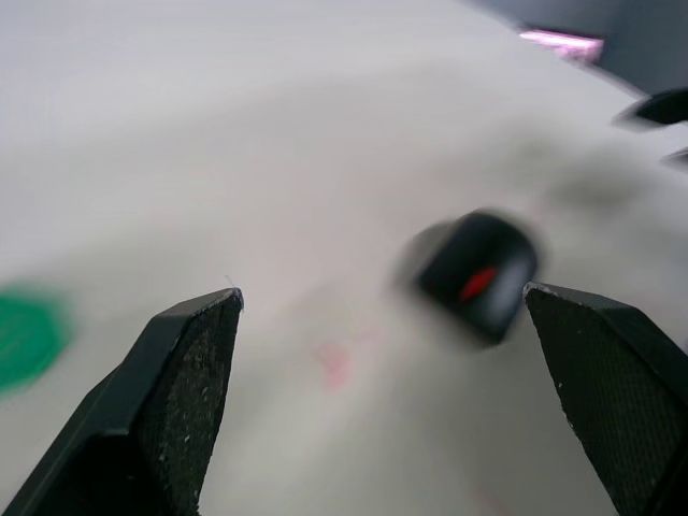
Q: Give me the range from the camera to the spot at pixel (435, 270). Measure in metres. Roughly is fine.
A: It's about 0.23 m away.
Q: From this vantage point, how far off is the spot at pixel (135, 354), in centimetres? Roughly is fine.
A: Somewhere near 6 cm.
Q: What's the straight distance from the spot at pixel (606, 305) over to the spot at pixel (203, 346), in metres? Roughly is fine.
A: roughly 0.07 m
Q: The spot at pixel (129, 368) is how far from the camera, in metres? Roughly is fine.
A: It's roughly 0.06 m from the lens.
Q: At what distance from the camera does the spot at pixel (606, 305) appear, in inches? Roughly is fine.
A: The camera is 3 in from the spot at pixel (606, 305).
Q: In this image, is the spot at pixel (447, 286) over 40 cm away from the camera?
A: no
